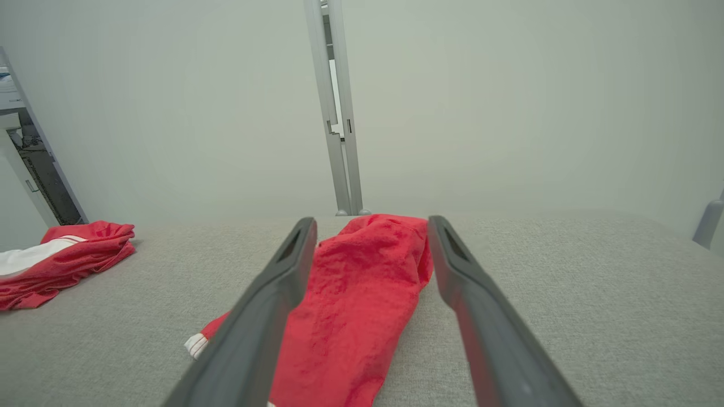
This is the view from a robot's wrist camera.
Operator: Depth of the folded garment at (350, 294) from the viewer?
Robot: 23.2 centimeters.
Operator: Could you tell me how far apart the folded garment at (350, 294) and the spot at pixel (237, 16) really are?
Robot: 74.1 centimeters.
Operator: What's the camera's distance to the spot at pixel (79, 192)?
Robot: 95.1 centimeters.
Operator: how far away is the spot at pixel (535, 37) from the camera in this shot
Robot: 59.2 centimeters.
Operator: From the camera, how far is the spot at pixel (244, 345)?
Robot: 6.1 centimeters.
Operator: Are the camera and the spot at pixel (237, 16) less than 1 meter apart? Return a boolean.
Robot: True
